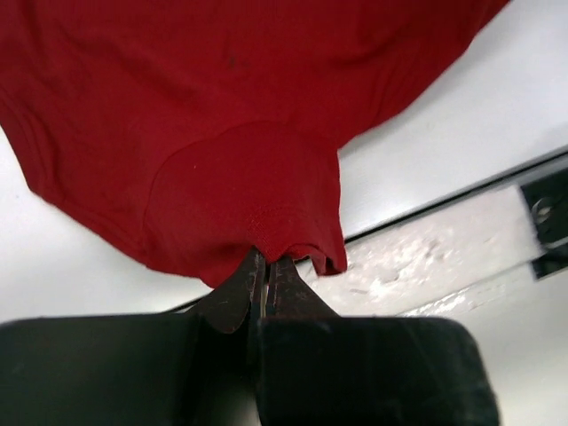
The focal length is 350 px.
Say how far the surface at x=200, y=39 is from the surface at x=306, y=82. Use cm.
11.0
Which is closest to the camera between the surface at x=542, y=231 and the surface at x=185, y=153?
surface at x=185, y=153
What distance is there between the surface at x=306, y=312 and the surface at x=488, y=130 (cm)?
39.1
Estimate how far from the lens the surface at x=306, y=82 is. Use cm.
33.9
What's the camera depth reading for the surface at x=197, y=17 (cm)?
33.1
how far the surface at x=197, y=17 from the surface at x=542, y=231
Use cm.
42.8
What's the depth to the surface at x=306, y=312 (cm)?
8.1
